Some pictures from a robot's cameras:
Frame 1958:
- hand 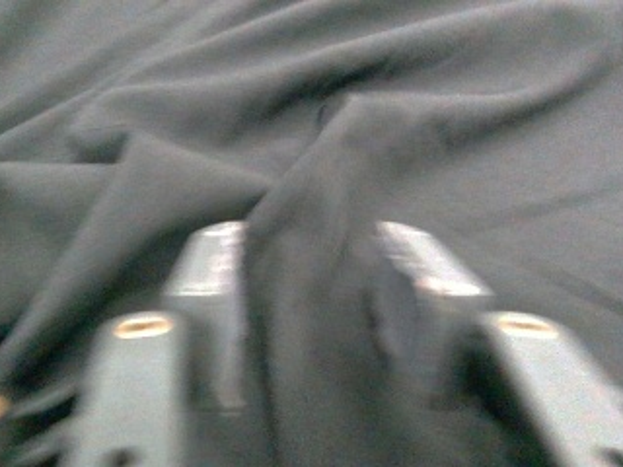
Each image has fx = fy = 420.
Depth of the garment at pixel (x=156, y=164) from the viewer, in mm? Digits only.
118

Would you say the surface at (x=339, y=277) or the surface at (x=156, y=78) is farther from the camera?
surface at (x=156, y=78)

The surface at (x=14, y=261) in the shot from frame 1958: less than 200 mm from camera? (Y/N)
Y

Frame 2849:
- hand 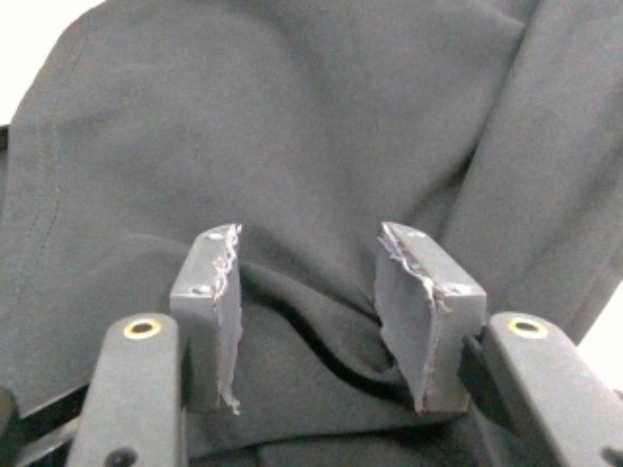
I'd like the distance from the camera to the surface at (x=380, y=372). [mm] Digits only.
115

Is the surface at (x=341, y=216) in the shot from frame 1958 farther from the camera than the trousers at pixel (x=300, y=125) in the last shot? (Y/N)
N

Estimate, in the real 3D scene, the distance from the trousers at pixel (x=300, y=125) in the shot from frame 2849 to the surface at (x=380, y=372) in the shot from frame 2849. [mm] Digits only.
106

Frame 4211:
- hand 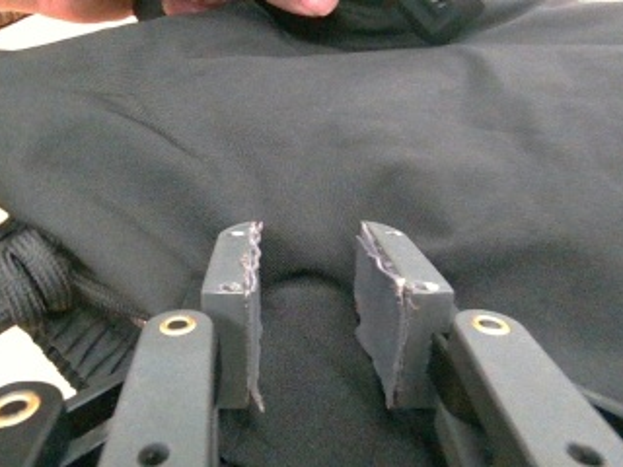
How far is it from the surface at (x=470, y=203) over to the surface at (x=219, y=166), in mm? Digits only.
88

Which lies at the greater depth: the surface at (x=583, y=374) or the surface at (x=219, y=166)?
surface at (x=219, y=166)

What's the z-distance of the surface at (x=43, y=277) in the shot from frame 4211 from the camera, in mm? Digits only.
108

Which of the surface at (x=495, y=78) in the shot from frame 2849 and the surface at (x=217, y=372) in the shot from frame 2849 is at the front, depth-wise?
surface at (x=217, y=372) in the shot from frame 2849

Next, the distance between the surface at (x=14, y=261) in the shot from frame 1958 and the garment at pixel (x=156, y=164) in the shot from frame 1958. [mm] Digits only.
44

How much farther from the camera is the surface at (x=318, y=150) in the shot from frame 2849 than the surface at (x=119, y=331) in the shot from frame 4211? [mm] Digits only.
57

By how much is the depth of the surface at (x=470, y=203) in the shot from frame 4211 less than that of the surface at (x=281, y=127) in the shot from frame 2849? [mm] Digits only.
31

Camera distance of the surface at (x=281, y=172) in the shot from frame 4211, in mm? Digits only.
155

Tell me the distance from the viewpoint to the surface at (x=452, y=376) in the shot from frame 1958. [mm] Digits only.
77

